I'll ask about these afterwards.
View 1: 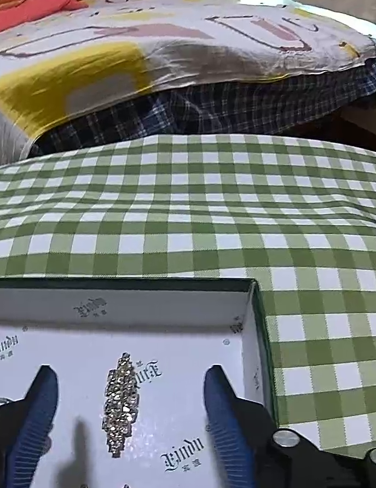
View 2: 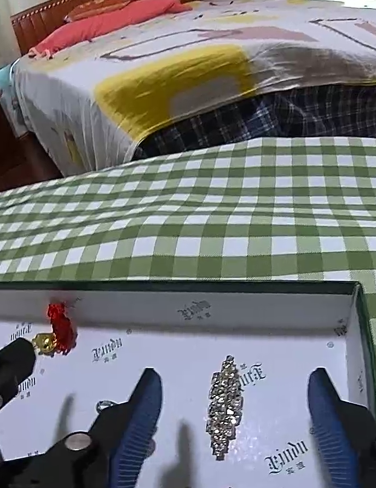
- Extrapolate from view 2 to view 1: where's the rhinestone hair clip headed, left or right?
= left
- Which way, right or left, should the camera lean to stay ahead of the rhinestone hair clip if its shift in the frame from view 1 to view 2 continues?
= right
